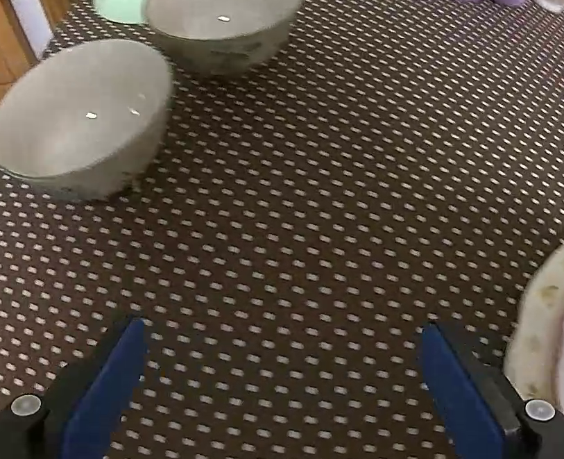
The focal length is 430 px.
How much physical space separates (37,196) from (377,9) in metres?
0.370

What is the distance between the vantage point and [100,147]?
0.273m

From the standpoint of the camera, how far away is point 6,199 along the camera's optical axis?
28.2cm

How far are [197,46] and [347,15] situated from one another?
0.649 ft

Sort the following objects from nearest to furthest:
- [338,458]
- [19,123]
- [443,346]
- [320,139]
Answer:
[443,346] < [338,458] < [19,123] < [320,139]

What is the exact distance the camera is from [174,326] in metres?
0.242

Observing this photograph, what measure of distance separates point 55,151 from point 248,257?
0.154 meters

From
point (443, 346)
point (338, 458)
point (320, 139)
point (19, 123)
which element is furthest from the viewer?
point (320, 139)

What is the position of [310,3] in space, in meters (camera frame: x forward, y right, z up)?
(0.401, 0.030, 0.235)

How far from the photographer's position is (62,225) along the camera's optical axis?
0.272 m

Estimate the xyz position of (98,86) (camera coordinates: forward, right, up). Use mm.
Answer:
(272, -131, 100)

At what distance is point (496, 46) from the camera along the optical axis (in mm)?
373

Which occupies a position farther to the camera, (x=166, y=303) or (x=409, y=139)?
(x=409, y=139)

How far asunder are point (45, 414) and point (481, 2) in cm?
54.7

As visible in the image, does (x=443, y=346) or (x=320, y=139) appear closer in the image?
(x=443, y=346)

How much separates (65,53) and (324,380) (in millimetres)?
277

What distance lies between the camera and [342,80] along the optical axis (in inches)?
13.36

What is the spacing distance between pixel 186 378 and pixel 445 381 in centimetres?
16.8

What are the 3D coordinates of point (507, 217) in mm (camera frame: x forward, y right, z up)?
(277, 162, 7)

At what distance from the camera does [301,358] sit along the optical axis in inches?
9.18

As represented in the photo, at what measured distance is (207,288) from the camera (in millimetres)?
253

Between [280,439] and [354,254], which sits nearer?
[280,439]

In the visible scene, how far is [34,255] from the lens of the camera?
25.9 cm
